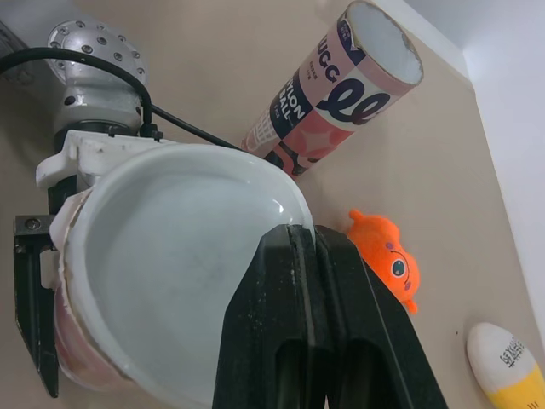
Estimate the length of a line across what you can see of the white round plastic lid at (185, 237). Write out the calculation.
True size ≈ 6.3 cm
Edges: (115, 362), (235, 151)
Apparent size = √((235 - 115)² + (362 - 151)²) = 243 px
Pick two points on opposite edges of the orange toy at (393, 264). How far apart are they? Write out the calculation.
True size ≈ 9.3 cm
Edges: (359, 211), (413, 294)
Apparent size = √((413 - 359)² + (294 - 211)²) = 99 px
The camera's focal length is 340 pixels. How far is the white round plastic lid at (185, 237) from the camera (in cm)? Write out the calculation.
Depth = focal length × true size / apparent size = 340 × 6.3 / 243 = 8.8 cm
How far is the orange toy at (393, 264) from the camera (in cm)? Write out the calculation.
Depth = focal length × true size / apparent size = 340 × 9.3 / 99 = 31.9 cm
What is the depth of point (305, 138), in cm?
26.6
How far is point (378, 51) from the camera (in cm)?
21.9
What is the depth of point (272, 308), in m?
0.060
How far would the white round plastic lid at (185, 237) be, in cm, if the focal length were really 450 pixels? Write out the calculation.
Depth = focal length × true size / apparent size = 450 × 6.3 / 243 = 11.7 cm
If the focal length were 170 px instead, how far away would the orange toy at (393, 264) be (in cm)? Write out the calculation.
Depth = focal length × true size / apparent size = 170 × 9.3 / 99 = 16.0 cm
